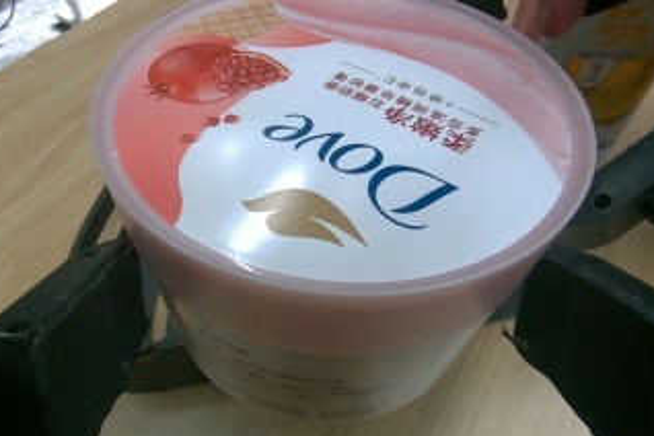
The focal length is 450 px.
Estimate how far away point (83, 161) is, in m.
0.294
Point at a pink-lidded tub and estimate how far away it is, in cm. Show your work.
Location: (346, 142)
Edges: (120, 209), (574, 209)
Apparent span = 574 − 120 = 454 px
Real span ≈ 6.7 cm
Distance = focal length × real span / apparent span = 450 × 6.7 / 454 = 6.6 cm
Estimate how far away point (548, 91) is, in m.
0.078
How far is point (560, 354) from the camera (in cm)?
7.9
